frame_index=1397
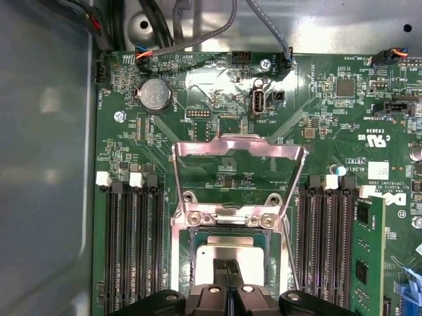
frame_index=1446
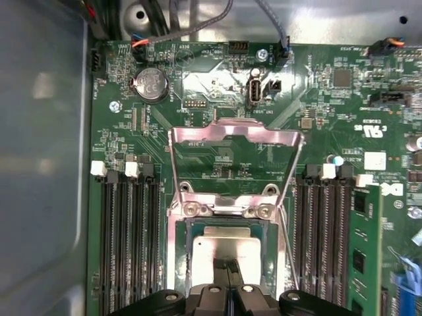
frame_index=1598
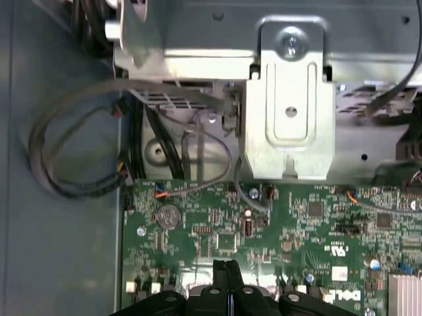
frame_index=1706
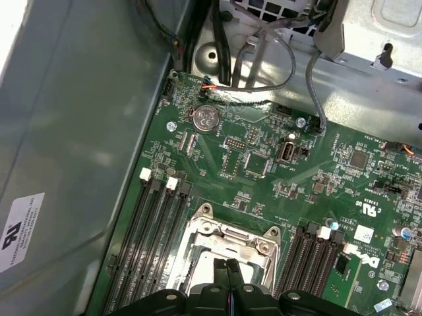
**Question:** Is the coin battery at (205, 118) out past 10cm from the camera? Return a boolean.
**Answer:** true

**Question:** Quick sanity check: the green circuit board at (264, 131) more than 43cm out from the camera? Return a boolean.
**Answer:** false

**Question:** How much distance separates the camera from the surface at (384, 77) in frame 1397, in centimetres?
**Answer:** Close to 16.6cm.

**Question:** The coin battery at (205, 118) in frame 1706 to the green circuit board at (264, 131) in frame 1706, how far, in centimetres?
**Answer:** Straight line: 4.6cm.

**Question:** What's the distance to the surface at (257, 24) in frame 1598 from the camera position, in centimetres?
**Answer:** Close to 14.1cm.

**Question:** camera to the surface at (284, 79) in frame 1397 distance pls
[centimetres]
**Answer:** It's about 16.9cm away.

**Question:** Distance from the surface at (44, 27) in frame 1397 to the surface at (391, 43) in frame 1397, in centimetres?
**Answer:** ~21.4cm

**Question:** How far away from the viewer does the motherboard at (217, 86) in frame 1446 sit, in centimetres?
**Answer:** Approximately 16.8cm.

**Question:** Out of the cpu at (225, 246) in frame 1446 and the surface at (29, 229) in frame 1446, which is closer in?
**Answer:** The surface at (29, 229) in frame 1446 is closest.

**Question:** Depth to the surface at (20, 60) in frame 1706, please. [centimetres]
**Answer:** Estimated at 7.2cm.

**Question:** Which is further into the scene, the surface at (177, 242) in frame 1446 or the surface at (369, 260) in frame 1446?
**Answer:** Farther: the surface at (177, 242) in frame 1446

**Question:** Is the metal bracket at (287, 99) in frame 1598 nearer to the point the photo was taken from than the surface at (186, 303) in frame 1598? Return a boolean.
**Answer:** false

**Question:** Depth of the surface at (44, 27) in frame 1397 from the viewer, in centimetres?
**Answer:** Depth: 12.4cm.

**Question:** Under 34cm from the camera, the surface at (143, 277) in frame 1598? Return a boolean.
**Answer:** true

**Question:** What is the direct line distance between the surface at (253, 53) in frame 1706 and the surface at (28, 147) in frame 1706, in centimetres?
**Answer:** I get 18.6cm.

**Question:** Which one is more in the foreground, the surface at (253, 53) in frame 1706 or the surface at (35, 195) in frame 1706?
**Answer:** The surface at (35, 195) in frame 1706 is nearer the lens.

